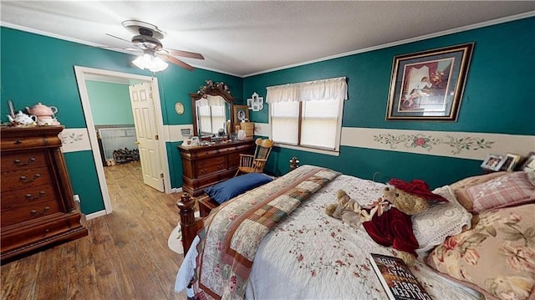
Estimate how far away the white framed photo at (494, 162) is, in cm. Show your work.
Edges: (482, 162), (504, 162)
Actual size ~ 22.3 cm
Size in pixels = 504 - 482 = 22 px
Focal length ~ 170 px
Depth = focal length * actual size / size in pixels = 170 * 22.3 / 22 = 172.3 cm
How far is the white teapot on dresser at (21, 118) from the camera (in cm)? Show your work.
Edges: (6, 116), (35, 118)
Actual size ~ 29.0 cm
Size in pixels = sqrt((35 - 6)**2 + (118 - 116)**2) = 29 px
Depth = focal length * actual size / size in pixels = 170 * 29.0 / 29 = 170.0 cm
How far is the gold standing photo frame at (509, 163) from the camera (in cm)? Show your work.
Edges: (514, 153), (508, 171)
Actual size ~ 18.1 cm
Size in pixels = sqrt((514 - 508)**2 + (171 - 153)**2) = 19 px
Depth = focal length * actual size / size in pixels = 170 * 18.1 / 19 = 161.9 cm
